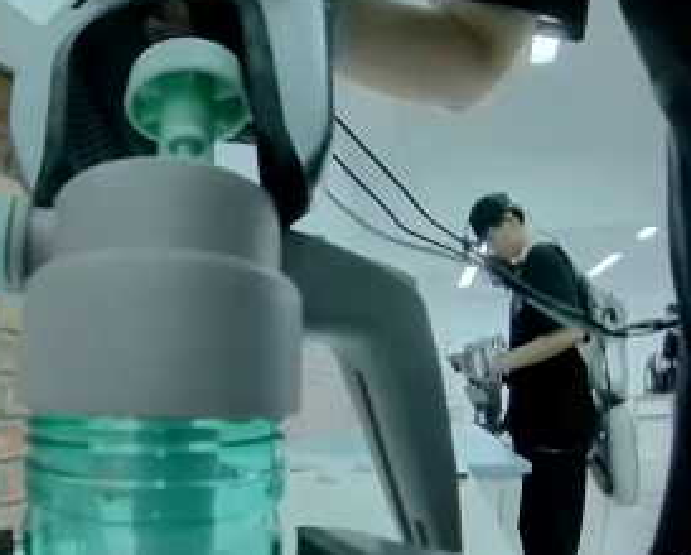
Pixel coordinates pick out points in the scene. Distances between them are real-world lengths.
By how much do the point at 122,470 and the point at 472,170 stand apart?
341.6 cm

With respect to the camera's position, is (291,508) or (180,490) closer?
(180,490)

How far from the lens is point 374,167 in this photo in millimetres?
3467

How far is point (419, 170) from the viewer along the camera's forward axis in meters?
3.328

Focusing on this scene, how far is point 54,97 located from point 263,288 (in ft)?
0.322

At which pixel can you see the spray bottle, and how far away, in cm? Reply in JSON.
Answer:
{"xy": [147, 510], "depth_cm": 4.6}

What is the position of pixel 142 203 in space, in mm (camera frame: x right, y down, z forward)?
(-34, -14, 61)

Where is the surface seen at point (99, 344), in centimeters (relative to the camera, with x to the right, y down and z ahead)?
(-3.7, 1.0, 5.0)

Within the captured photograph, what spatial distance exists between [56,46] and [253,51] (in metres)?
0.074

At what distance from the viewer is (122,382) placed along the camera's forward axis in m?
0.049

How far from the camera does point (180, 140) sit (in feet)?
0.301

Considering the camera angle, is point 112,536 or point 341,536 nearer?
point 112,536

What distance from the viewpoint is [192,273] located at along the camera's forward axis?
0.071 m

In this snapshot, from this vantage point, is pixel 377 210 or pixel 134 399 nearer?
pixel 134 399

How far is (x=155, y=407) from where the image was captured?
5.9 centimetres

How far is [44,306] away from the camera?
0.055m

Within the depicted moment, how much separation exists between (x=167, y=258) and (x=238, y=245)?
0.014 metres

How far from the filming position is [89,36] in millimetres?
109
